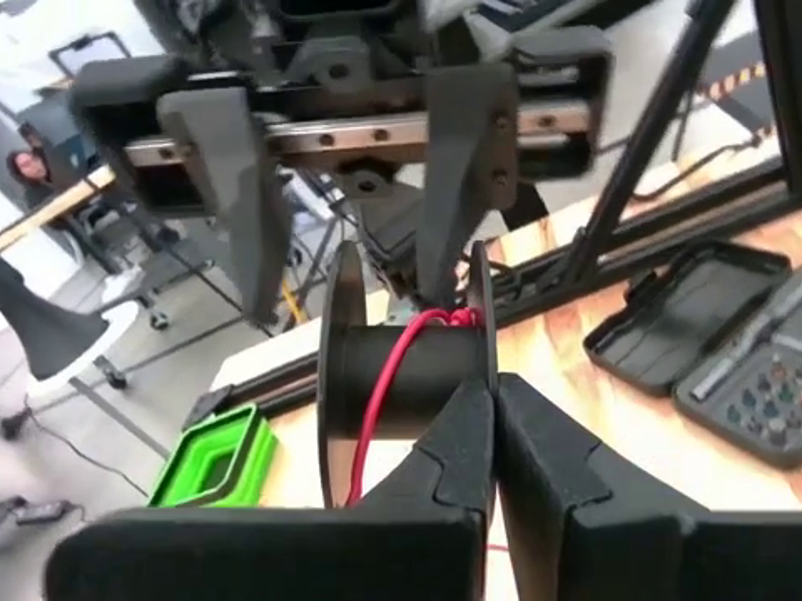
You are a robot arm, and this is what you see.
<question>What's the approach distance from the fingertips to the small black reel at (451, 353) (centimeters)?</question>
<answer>1.1</answer>
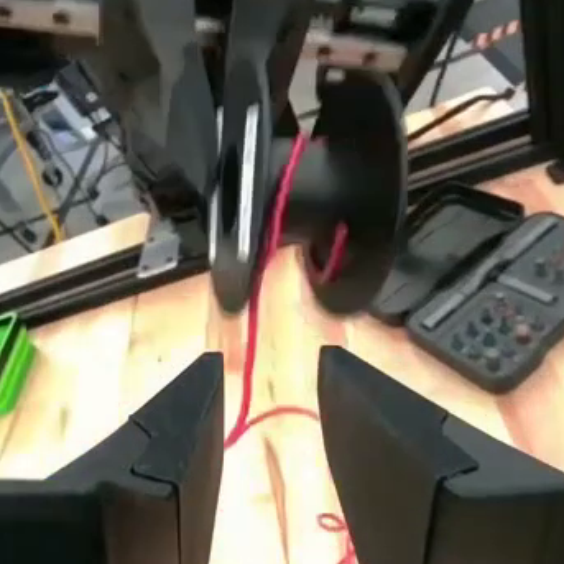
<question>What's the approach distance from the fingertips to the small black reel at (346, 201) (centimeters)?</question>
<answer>3.6</answer>
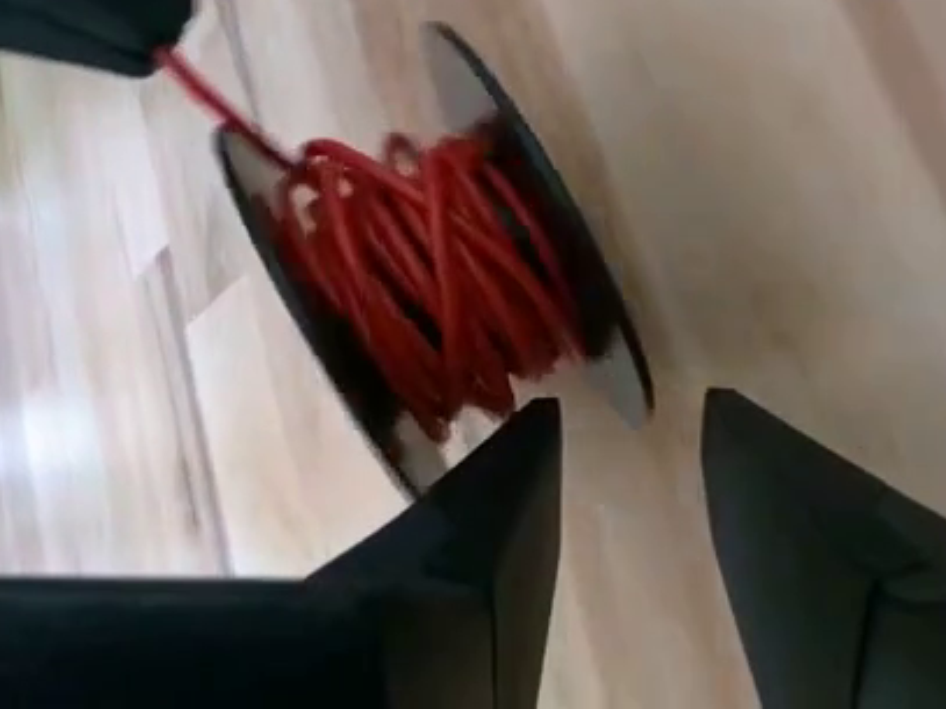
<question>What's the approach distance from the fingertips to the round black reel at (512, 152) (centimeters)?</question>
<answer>1.9</answer>
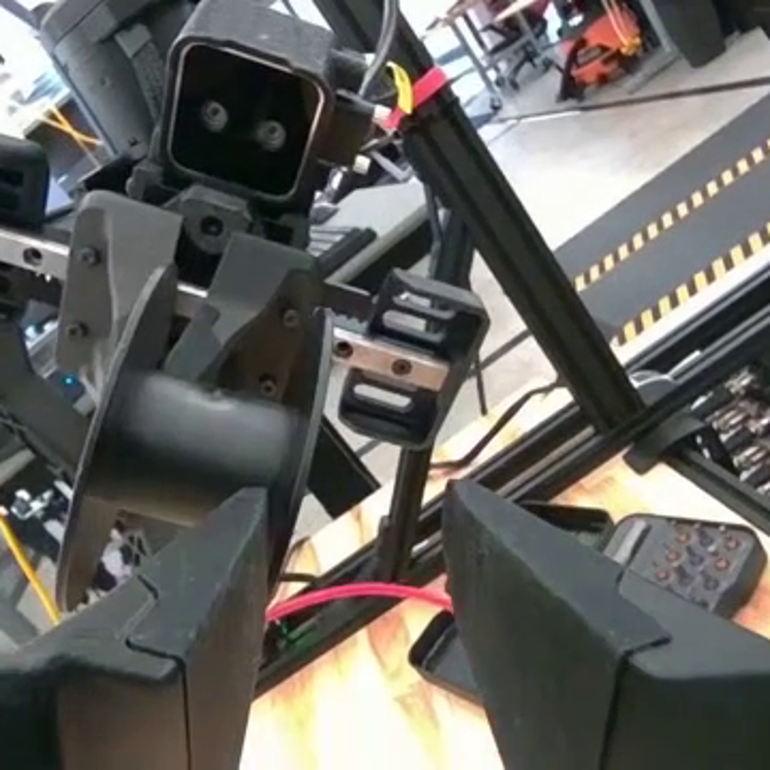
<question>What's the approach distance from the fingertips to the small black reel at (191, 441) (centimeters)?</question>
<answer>1.4</answer>
